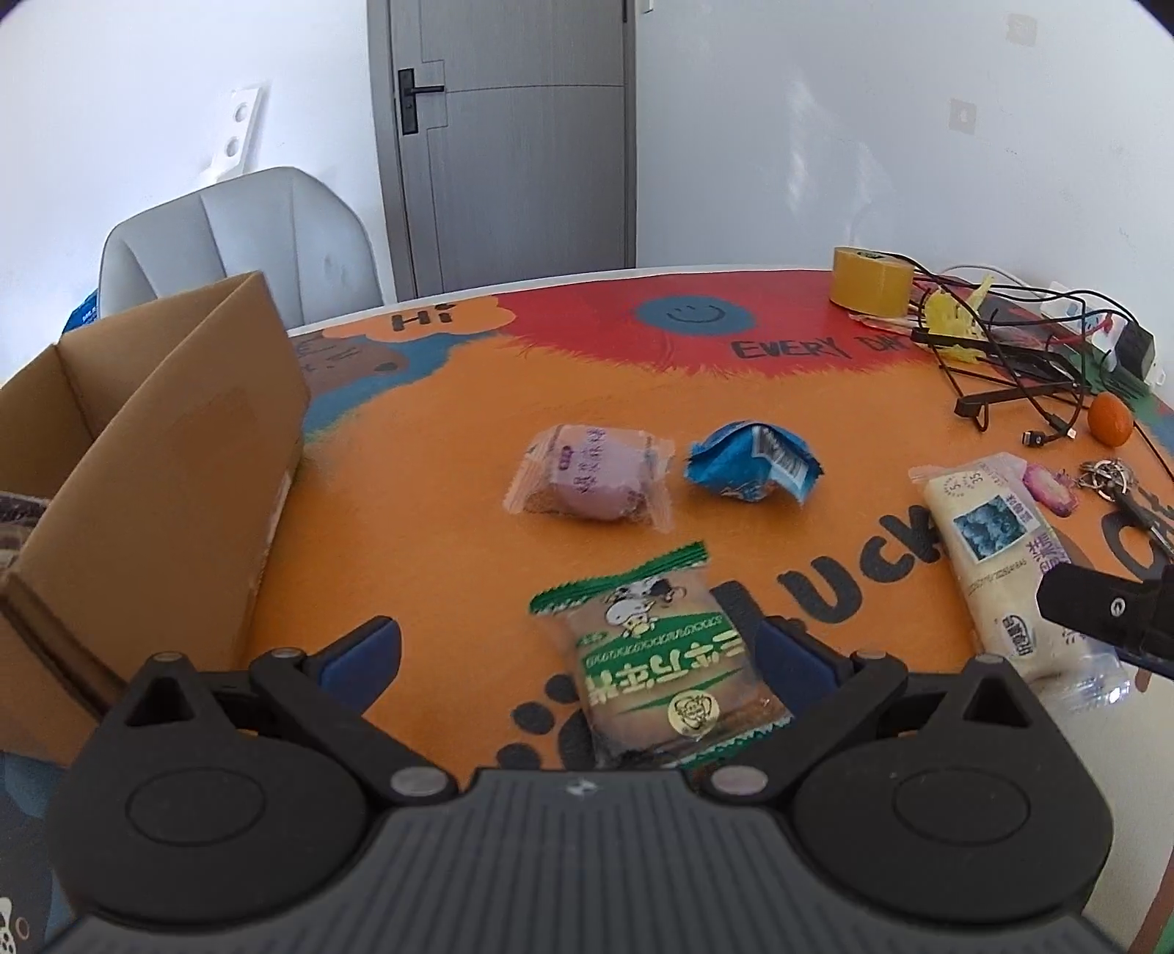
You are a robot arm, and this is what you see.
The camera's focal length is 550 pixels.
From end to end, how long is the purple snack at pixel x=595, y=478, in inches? 2.3 in
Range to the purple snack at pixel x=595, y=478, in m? 0.207 m
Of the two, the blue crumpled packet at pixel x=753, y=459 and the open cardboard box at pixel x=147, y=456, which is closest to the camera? the open cardboard box
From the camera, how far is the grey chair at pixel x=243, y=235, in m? 0.680 m
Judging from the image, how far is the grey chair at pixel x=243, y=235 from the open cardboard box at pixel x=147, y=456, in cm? 80.9 cm
